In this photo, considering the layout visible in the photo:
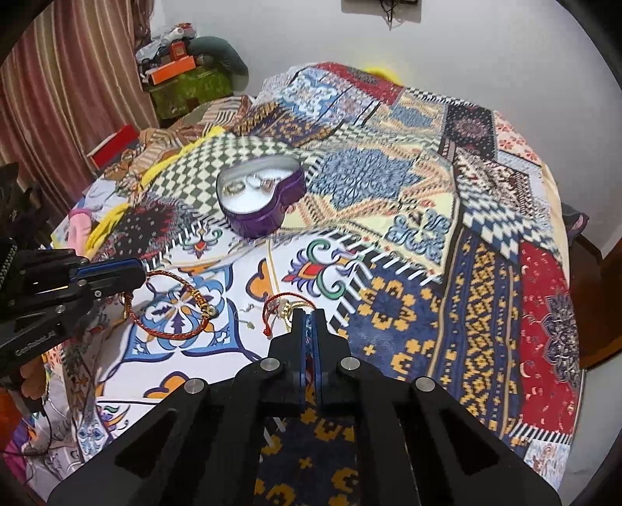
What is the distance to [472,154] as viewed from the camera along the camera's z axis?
0.398 meters

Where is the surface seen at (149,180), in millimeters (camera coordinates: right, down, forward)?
(-324, -163, 415)

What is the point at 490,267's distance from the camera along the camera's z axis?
6.83 inches

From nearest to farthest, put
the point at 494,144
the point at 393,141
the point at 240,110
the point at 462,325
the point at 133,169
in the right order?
the point at 462,325 → the point at 393,141 → the point at 494,144 → the point at 133,169 → the point at 240,110

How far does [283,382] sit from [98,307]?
225 mm

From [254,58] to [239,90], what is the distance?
318 millimetres

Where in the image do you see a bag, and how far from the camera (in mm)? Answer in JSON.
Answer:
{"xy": [187, 74], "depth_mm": 1030}

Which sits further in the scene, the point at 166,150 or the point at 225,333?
the point at 166,150

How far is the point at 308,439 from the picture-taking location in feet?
0.304

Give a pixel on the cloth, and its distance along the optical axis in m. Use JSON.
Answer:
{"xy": [171, 308], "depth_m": 0.155}

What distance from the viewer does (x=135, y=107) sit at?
3.811 feet

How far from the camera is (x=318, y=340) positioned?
9.4cm

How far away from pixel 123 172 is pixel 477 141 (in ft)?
3.627

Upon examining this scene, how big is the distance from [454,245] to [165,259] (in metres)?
0.279

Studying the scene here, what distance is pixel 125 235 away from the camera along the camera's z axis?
0.865ft

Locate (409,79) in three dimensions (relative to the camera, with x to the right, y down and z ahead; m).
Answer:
(0.574, -0.953, 0.938)

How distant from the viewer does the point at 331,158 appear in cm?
28.6

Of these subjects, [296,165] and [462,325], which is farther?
[296,165]

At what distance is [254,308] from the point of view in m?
0.152

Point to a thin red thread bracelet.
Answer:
(281, 304)
